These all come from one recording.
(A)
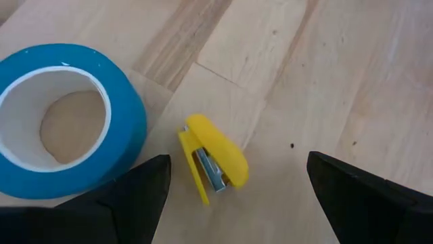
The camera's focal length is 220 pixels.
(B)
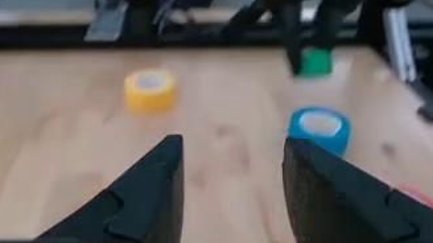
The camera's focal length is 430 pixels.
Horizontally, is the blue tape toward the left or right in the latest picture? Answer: right
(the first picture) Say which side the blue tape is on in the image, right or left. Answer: left
